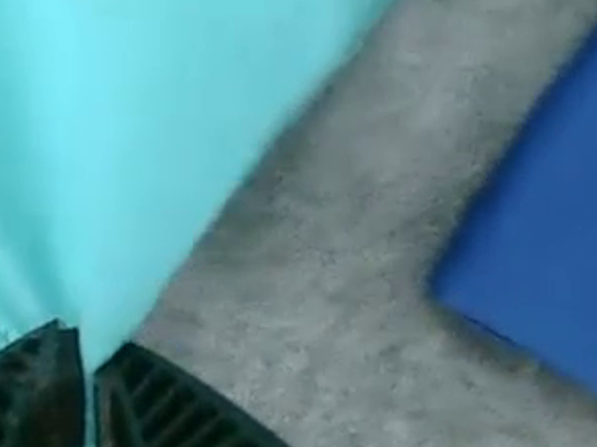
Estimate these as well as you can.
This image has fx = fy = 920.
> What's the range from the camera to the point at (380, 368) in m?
0.233 metres
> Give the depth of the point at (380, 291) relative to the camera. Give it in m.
0.225 metres
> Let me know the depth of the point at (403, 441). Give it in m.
0.243 metres
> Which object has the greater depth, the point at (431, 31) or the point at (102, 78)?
The point at (431, 31)
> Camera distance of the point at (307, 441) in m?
0.233 metres
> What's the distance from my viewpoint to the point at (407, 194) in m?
0.218 metres
